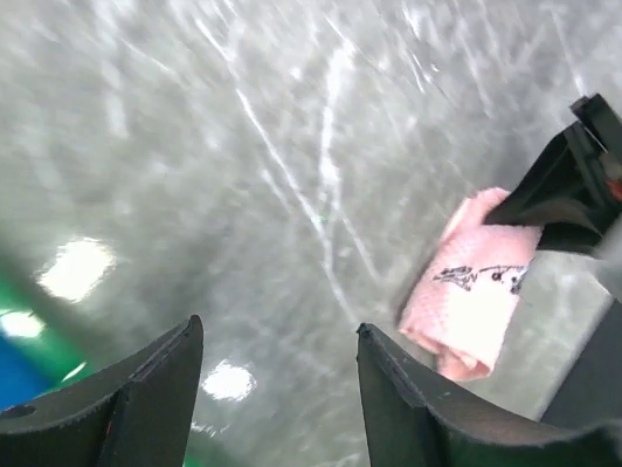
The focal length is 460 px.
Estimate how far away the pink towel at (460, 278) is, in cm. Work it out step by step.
True size ≈ 5.9 cm
Edges: (429, 267), (516, 298)
Size in pixels = √((516 − 429)² + (298 − 267)²) = 92 px
Depth = focal length × true size ÷ size in pixels = 460 × 5.9 ÷ 92 = 29.5 cm
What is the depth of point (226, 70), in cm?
28.5
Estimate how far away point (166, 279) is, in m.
0.27
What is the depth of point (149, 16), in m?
0.27
